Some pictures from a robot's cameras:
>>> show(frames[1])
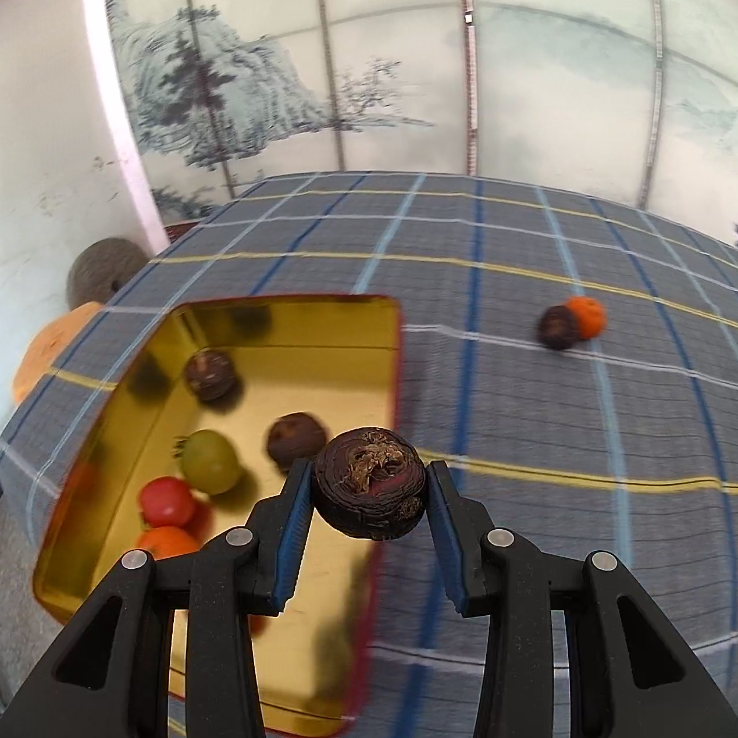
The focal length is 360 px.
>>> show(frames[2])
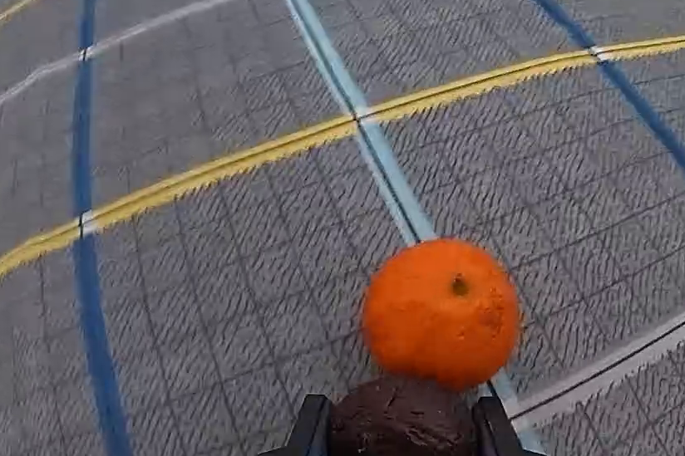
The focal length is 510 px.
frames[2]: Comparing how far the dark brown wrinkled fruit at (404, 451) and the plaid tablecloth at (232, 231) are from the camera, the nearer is the dark brown wrinkled fruit.
